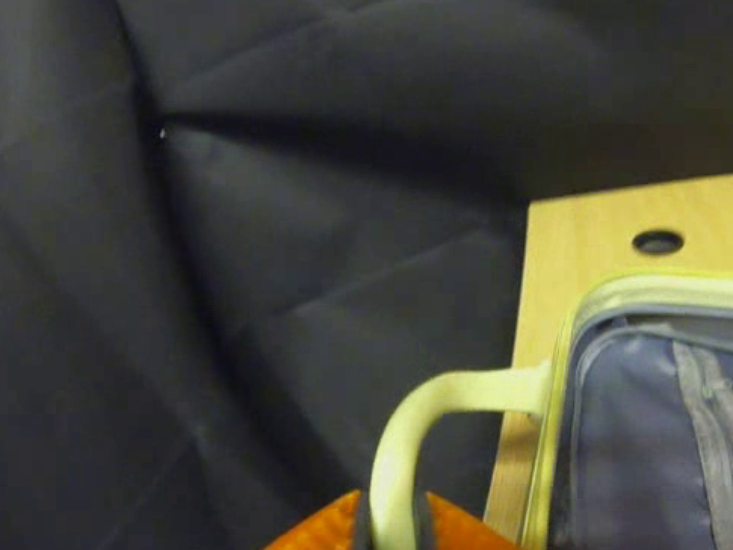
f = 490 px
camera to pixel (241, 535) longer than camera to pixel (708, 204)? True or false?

True.

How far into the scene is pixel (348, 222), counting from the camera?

Looks like 66.8cm.

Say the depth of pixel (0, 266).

Pixel (0, 266) sits about 40.3cm away.

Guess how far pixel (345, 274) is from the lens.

Pixel (345, 274) sits about 69.9cm away.

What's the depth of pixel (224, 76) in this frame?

Close to 55.1cm.

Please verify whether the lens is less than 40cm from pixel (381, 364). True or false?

False.

